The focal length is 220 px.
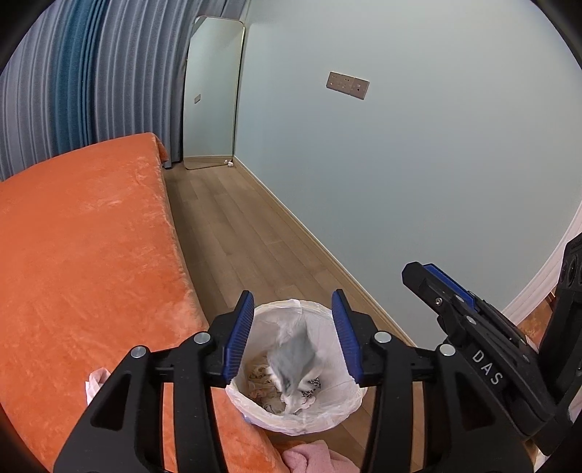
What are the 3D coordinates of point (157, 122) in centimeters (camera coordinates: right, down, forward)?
(-110.6, -93.7, 143.1)

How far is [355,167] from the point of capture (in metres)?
0.965

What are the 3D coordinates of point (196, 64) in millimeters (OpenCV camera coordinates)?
(-792, -1439, 1332)

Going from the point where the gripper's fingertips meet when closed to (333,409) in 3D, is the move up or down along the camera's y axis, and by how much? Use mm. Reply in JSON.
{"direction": "down", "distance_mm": 239}

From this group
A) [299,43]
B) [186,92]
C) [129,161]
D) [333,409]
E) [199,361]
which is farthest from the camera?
[186,92]

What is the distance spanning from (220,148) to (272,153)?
2.559 ft

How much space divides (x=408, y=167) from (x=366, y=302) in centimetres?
68.1

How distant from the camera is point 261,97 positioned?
1.424 metres

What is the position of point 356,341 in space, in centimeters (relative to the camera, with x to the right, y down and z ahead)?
(2.6, 4.2, 8.0)

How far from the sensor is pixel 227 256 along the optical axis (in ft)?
3.780

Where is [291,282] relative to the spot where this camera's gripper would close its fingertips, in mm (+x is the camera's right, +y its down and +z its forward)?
(-1, 197, 989)

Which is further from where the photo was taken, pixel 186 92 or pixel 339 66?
pixel 186 92

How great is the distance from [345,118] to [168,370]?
109.4 cm

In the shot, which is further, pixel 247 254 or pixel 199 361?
pixel 247 254

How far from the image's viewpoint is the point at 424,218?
2.468 ft

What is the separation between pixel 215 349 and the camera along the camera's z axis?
75 millimetres

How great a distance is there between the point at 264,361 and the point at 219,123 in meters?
1.977

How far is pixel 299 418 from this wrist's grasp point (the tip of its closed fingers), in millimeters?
270

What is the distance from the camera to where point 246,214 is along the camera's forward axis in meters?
1.466

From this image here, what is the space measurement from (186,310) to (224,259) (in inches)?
29.77

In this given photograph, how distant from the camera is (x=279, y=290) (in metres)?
1.064

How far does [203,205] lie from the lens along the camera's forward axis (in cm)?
144.4

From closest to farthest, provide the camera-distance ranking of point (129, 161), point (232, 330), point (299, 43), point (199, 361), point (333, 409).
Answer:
point (199, 361)
point (232, 330)
point (333, 409)
point (129, 161)
point (299, 43)

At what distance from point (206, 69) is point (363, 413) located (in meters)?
2.472

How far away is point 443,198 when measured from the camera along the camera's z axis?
66.7cm

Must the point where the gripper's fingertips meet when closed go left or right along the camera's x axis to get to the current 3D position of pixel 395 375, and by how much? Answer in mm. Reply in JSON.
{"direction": "right", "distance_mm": 34}

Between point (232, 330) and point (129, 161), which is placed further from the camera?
point (129, 161)
